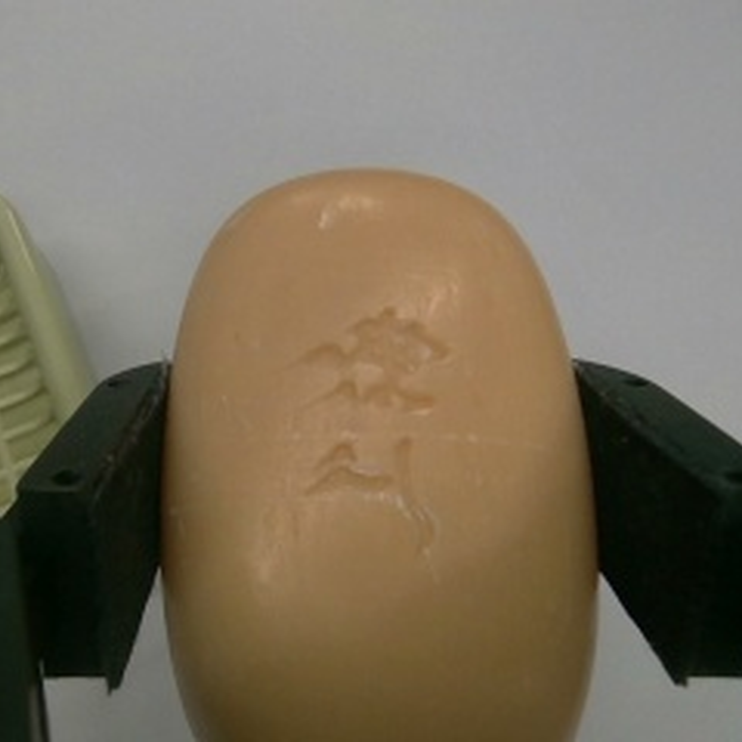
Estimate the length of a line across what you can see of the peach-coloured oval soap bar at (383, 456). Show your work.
Real size ≈ 5.1 cm
Edges: (168, 456), (585, 456)
Size in the image = 585 − 168 = 417 px
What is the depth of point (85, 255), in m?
0.219
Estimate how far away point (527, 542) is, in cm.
7.4
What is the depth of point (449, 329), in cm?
8.1
